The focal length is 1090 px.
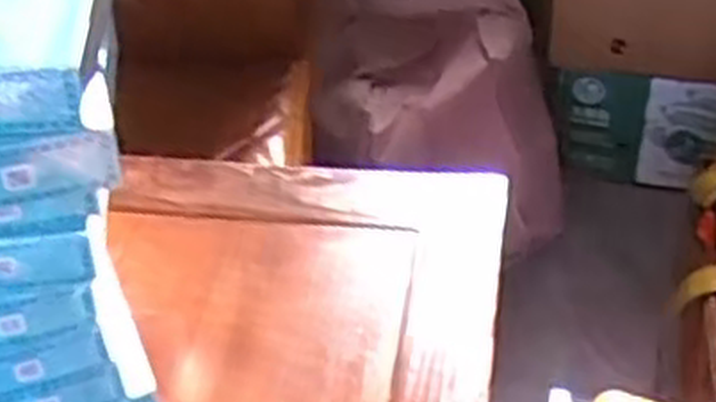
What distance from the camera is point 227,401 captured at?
2.525ft

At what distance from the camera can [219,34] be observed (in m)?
1.507

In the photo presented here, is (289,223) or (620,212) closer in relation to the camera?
(289,223)

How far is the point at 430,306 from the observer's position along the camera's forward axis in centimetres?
81.0

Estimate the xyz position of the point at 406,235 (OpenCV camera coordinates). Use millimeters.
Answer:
(39, 27, 868)

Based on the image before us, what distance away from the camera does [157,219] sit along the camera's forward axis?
0.904 m

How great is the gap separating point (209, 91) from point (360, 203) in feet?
2.353

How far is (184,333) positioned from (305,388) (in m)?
0.106

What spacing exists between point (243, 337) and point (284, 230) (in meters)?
0.108

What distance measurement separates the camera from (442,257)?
0.844 meters

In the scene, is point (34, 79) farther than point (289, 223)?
No

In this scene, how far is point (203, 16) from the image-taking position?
1.485 meters

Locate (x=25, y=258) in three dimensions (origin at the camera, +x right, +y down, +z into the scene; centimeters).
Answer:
(-17.8, 3.0, 61.2)

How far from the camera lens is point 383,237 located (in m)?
0.868

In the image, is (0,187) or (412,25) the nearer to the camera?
(0,187)

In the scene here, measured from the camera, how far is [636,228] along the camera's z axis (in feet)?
6.336

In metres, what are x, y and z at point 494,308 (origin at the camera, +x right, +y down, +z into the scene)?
(0.099, 0.077, 0.794)

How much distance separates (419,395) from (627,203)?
1247mm

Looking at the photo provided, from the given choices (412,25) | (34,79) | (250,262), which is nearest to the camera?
(34,79)

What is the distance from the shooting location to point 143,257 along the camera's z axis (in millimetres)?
867

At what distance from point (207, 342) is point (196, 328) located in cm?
1.8

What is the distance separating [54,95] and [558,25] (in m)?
1.310

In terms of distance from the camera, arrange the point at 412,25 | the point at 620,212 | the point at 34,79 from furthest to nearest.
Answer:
the point at 620,212
the point at 412,25
the point at 34,79
